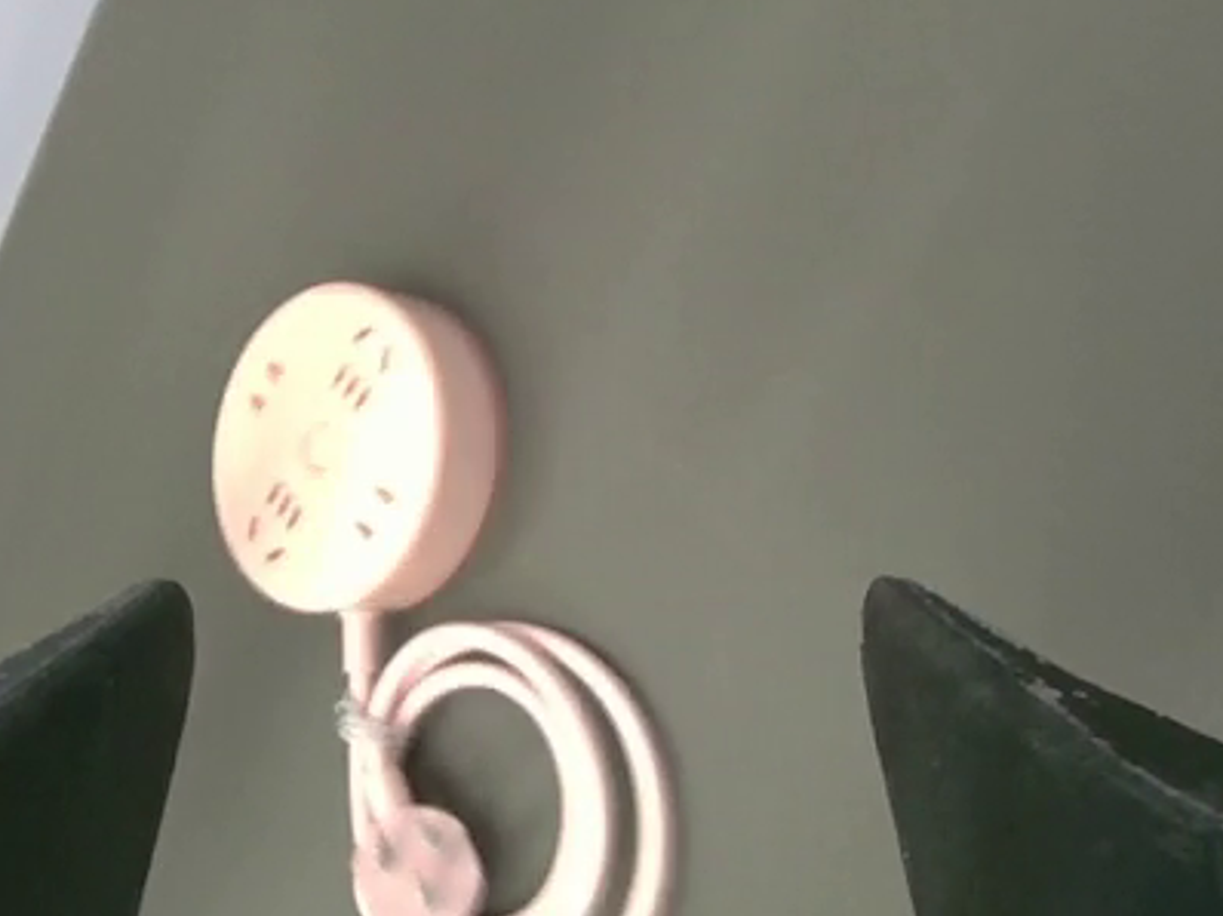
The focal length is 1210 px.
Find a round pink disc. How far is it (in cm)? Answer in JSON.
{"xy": [416, 874], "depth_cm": 33.6}
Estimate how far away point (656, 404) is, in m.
0.334
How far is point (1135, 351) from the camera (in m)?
0.261
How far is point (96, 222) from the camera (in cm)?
51.3
